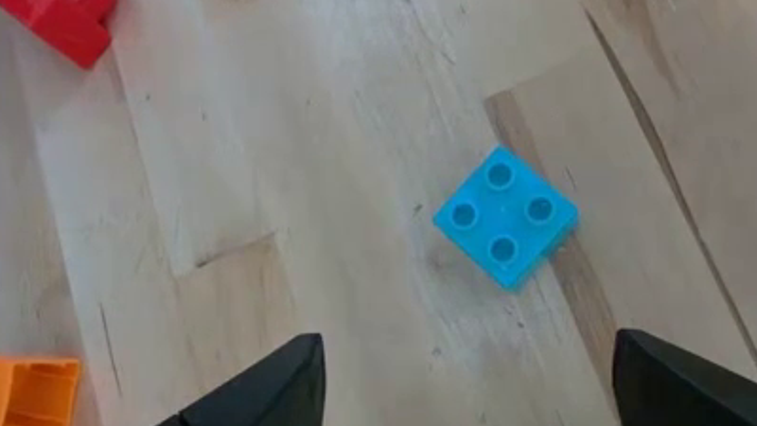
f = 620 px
Operator: Of the left or right border of the picture, which does the small blue studded plastic block seen at (508, 218) sit away from? Format: JSON
Robot: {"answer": "left"}
Operator: Imagine arms parked at each side of the frame. Which arm, right or left, would need to stretch less to reach the small blue studded plastic block seen at (508, 218)? Format: JSON
Robot: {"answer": "right"}
